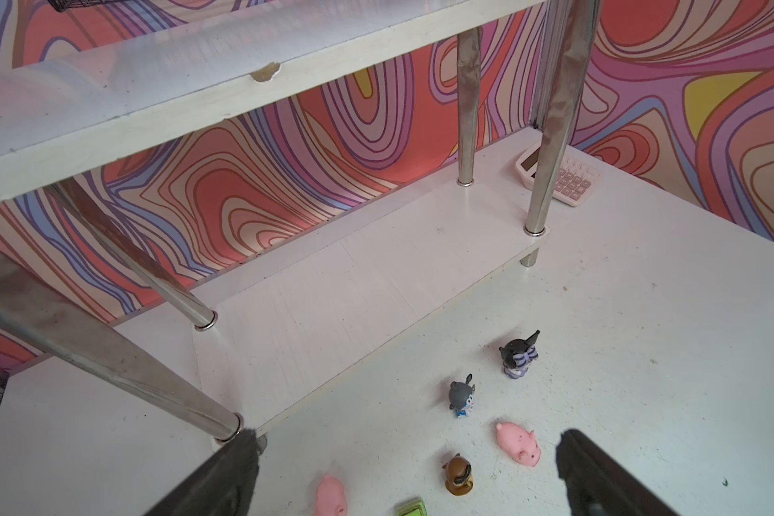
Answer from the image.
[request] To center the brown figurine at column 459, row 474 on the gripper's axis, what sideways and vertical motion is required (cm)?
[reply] 5.1 cm to the right, 21.2 cm down.
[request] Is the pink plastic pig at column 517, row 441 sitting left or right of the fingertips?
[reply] Right.
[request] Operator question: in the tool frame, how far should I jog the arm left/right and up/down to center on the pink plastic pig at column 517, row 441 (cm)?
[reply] 11.8 cm to the right, 21.0 cm down.
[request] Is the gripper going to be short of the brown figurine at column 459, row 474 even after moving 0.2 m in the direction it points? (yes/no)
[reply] No.
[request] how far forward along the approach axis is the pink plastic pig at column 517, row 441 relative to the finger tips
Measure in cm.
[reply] Roughly 15.6 cm.
